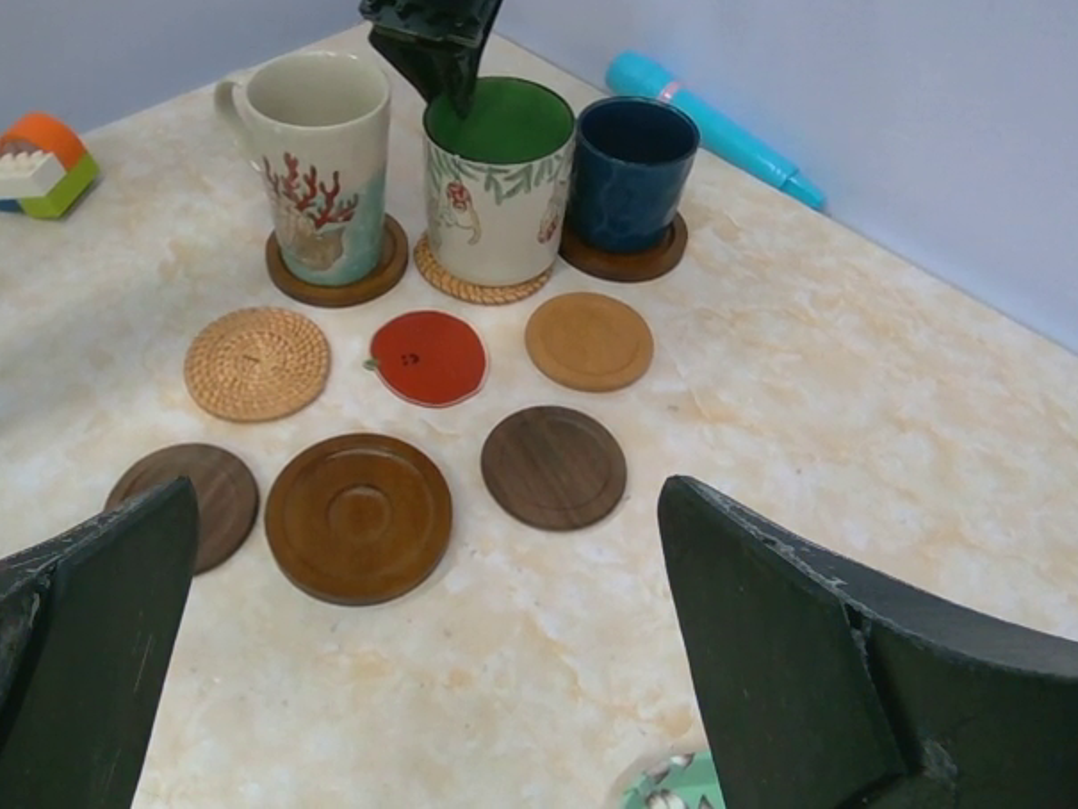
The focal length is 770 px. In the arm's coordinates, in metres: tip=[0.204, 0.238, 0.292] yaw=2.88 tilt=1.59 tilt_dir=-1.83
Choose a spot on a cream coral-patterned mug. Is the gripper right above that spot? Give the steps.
Cream coral-patterned mug: at (323, 157)
Spot straight below the gripper: below the image
Gap right in the image ≈ -0.067 m
Gap up in the image ≈ 0.335 m
Image right, in the arm's axes = (cos(yaw), sin(yaw)) = (cos(2.88), sin(2.88)) = (-0.966, 0.259)
Image up, in the arm's axes = (-sin(yaw), cos(yaw)) = (-0.259, -0.966)
Move = gap right · image right + gap up · image up = -0.067 · (-0.966, 0.259) + 0.335 · (-0.259, -0.966) = (-0.022, -0.341) m
Goal = tip + move = (0.204, 0.238) + (-0.022, -0.341) = (0.182, -0.103) m
Distance to move = √((-0.022)² + (-0.341)²) = 0.342 m
Lined up (within 0.02 m)? 0.342 ≥ 0.02, so no
